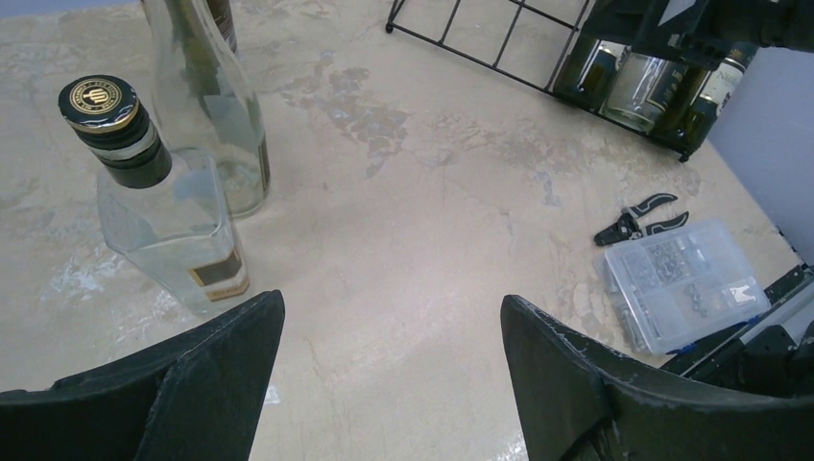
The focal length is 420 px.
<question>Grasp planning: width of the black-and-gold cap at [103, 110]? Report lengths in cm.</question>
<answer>2.8 cm</answer>
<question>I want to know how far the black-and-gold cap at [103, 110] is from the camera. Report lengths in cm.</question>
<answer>17.0 cm</answer>
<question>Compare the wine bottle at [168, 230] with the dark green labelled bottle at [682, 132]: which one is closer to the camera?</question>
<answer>the wine bottle</answer>
